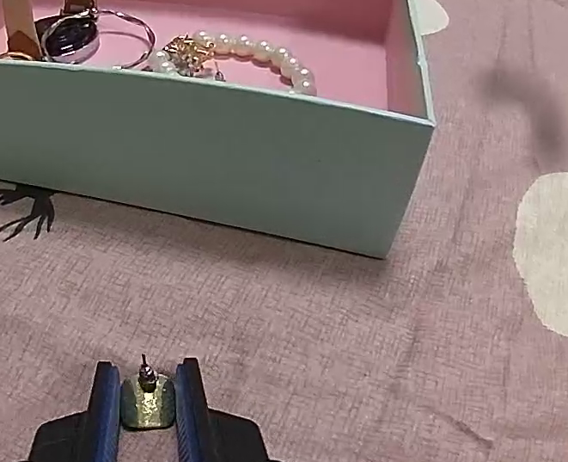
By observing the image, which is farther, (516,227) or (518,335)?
(516,227)

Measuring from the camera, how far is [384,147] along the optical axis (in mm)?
127

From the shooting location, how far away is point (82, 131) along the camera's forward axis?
0.450 ft

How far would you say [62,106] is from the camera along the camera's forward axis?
0.132m

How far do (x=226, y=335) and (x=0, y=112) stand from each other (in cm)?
9.2

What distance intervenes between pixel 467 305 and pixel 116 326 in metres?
0.099

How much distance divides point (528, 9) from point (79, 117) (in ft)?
1.002

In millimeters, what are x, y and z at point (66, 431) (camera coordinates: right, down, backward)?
(-39, 38, -88)

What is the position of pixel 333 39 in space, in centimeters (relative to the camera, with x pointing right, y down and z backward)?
(2.8, -9.2, -24.5)

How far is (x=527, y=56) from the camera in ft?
0.853

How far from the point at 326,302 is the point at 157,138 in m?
0.063

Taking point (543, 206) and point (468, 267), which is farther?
point (543, 206)

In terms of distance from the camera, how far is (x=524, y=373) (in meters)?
0.134

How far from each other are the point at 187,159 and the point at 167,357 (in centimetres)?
5.3

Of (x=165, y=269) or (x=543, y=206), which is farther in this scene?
(x=543, y=206)

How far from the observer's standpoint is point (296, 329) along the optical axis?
0.135 m

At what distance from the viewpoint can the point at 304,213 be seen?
147mm

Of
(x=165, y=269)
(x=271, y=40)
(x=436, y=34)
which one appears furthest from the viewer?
(x=436, y=34)

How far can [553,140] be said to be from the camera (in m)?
0.209

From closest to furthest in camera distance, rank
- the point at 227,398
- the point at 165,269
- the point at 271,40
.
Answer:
1. the point at 227,398
2. the point at 165,269
3. the point at 271,40

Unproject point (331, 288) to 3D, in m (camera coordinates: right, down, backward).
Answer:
(0.013, 0.016, -0.145)

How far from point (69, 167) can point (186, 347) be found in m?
0.067

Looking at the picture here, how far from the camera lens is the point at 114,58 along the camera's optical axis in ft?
0.715
